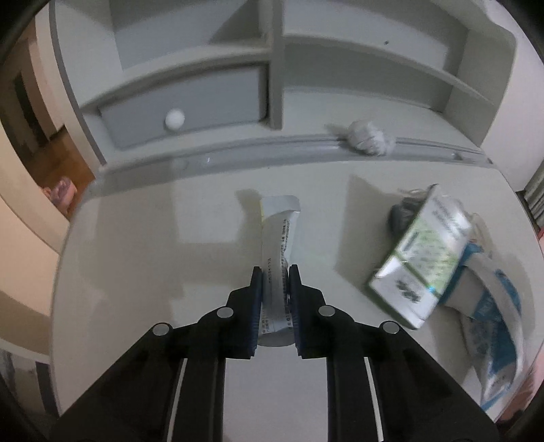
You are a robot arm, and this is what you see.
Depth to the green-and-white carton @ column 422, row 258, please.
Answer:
Estimated at 12 cm.
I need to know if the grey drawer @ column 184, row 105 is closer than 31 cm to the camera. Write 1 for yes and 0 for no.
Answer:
1
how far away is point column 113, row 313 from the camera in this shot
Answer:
The depth is 12 cm.
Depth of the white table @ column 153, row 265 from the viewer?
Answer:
Roughly 15 cm from the viewpoint.
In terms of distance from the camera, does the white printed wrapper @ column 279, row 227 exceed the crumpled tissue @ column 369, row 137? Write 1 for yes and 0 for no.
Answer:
0
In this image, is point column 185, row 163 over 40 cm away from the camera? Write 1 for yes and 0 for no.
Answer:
0
